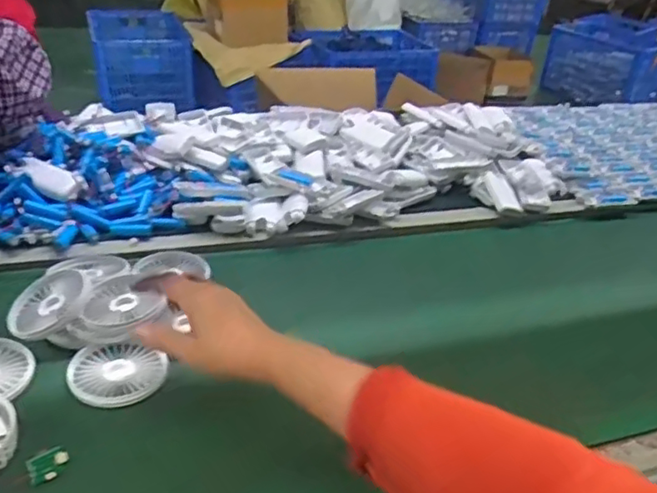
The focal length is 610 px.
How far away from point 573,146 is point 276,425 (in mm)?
782

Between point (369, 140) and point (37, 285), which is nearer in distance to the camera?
point (37, 285)

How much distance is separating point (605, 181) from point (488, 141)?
0.646 ft

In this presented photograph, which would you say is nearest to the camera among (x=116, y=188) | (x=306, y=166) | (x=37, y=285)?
(x=37, y=285)

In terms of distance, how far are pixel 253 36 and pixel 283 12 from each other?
0.150m

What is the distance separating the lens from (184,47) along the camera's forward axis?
2490 millimetres

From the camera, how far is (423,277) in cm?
83.0

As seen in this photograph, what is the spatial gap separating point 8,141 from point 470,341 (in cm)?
65.9

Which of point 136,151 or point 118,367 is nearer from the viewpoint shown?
point 118,367

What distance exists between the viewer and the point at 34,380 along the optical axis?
57.3cm

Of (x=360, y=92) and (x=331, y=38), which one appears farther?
(x=331, y=38)

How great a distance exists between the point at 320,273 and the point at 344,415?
0.397 metres

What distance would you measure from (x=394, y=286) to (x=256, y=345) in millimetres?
393

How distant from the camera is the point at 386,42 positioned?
8.965 ft

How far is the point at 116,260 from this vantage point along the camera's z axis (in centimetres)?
71.0

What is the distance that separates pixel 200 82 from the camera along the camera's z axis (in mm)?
2512

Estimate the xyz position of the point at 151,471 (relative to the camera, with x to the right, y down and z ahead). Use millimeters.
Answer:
(-172, 218, 596)

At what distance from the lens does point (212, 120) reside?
952 mm

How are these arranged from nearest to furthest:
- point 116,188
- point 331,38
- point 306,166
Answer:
point 116,188, point 306,166, point 331,38

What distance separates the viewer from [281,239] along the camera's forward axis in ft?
2.637

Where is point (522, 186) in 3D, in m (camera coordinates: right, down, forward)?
(0.302, -0.094, 0.951)

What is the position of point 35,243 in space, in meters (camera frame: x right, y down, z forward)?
(-0.341, -0.003, 0.722)

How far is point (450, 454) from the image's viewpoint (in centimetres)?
38.2
